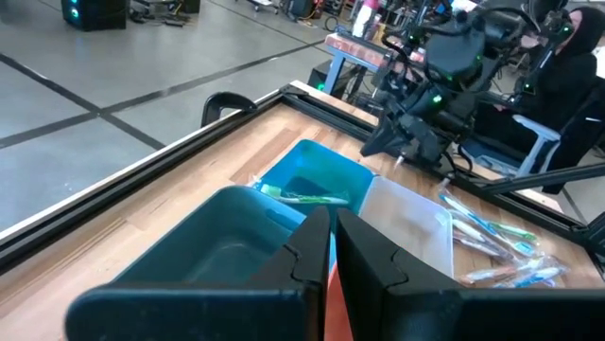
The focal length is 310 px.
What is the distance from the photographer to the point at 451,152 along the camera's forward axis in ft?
2.441

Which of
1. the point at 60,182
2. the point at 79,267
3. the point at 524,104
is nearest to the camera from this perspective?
the point at 79,267

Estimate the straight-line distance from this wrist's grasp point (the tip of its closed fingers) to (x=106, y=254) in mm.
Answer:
306

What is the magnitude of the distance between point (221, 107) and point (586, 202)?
3873 mm

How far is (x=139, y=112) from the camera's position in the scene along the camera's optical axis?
6.906 ft

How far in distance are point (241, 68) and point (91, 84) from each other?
1.492 metres

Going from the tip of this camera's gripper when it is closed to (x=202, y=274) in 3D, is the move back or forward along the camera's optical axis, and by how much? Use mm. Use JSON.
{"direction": "forward", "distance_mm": 216}

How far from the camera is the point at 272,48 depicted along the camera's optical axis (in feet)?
13.870

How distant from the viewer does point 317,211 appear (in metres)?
0.102

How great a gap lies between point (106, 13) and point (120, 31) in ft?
0.648

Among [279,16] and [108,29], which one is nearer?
[108,29]

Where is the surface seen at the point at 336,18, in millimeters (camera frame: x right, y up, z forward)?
(566, 2751, 5431)

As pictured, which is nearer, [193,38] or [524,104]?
[524,104]

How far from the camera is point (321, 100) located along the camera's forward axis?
790 millimetres

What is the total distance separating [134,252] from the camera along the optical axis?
32.7cm

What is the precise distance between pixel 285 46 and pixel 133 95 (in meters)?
2.726

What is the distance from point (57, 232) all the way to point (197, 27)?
4.285m

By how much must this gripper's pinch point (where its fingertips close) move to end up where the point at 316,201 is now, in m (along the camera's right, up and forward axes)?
(0.007, -0.021, 0.324)

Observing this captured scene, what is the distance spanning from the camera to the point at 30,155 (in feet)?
4.955

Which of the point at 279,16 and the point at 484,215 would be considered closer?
the point at 484,215

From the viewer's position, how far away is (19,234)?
290 mm

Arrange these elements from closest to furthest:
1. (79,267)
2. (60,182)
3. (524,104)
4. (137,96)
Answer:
(79,267), (60,182), (524,104), (137,96)

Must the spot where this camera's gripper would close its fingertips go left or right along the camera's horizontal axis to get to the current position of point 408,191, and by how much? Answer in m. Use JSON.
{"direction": "right", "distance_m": 0.151}

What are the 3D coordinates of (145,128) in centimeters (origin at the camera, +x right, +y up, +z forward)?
(-103.1, 29.0, 197.4)

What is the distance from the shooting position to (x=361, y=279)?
74mm

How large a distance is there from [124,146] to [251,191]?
69.23 inches

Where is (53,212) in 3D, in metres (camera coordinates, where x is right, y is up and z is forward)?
(-0.262, -0.041, 0.316)
